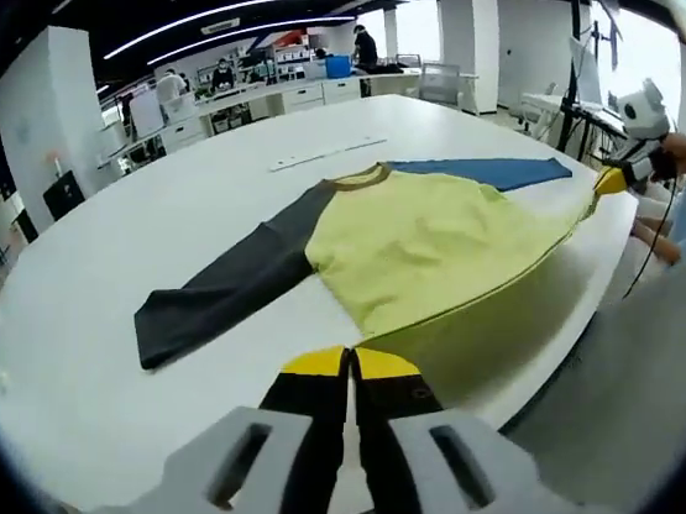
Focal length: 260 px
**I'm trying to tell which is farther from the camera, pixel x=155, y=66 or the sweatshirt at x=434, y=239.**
pixel x=155, y=66

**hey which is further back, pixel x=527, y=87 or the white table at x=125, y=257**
pixel x=527, y=87

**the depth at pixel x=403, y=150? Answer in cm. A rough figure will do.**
55

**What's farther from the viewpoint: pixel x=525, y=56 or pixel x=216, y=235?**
pixel x=525, y=56

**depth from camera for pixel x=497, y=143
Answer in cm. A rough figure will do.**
54

